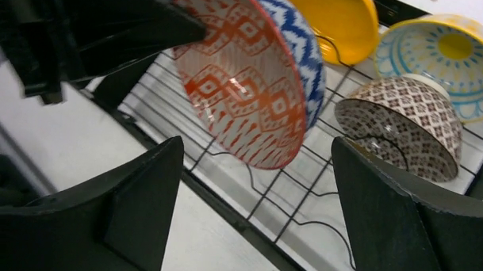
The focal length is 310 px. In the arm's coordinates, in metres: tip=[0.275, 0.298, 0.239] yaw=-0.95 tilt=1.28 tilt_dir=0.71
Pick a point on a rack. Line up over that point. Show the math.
Rack: pixel (262, 221)
Going straight down, the gripper lands at: (274, 161)
Offset right in the image ~ -0.054 m
Offset up in the image ~ -0.026 m
Image right, in the arm's axes = (cos(yaw), sin(yaw)) = (cos(-0.95), sin(-0.95)) = (0.582, -0.813)
Image up, in the arm's axes = (-sin(yaw), cos(yaw)) = (0.813, 0.582)
Move = offset right * image right + offset up * image up = -0.054 * (0.582, -0.813) + (-0.026) * (0.813, 0.582) = (-0.053, 0.029) m
Goal = tip + move = (0.275, 0.298) + (-0.053, 0.029) = (0.222, 0.327) m
Length of the move = sqrt((-0.053)**2 + 0.029**2) = 0.060 m
Lined up before the move (within 0.02 m)? 0.060 >= 0.02, so no
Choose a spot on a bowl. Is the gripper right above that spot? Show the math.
Bowl: pixel (242, 71)
Going straight down, the gripper lands at: (274, 161)
Offset right in the image ~ -0.026 m
Offset up in the image ~ 0.072 m
Image right, in the arm's axes = (cos(yaw), sin(yaw)) = (cos(-0.95), sin(-0.95)) = (0.582, -0.813)
Image up, in the arm's axes = (-sin(yaw), cos(yaw)) = (0.813, 0.582)
Move = offset right * image right + offset up * image up = -0.026 * (0.582, -0.813) + 0.072 * (0.813, 0.582) = (0.043, 0.063) m
Goal = tip + move = (0.275, 0.298) + (0.043, 0.063) = (0.318, 0.361) m
Length of the move = sqrt(0.043**2 + 0.063**2) = 0.076 m
Lined up (within 0.02 m)? 0.076 >= 0.02, so no
